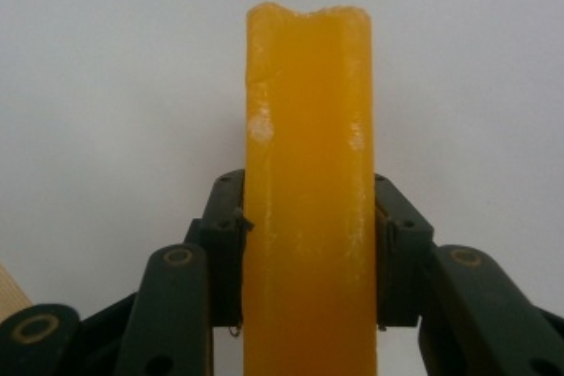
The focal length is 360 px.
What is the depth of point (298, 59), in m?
0.083
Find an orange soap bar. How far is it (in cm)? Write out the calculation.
Pixel: (309, 263)
Endpoints: (245, 189), (372, 189)
Apparent size = 372 - 245 = 127 px
True size ≈ 2.9 cm
Depth = focal length × true size / apparent size = 360 × 2.9 / 127 = 8.2 cm
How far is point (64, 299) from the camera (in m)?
0.161
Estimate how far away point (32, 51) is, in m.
0.176
